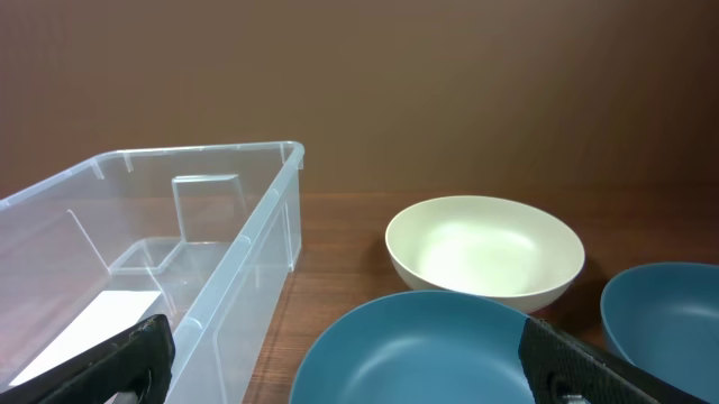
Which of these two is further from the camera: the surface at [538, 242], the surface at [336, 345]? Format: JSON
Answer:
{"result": "surface at [538, 242]"}
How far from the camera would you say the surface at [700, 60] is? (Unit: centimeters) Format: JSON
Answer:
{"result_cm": 51}
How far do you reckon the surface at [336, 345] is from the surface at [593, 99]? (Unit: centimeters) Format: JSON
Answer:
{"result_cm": 52}
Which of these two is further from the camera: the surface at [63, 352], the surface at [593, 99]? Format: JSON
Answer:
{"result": "surface at [593, 99]"}
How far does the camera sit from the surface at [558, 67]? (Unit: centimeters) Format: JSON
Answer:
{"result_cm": 53}
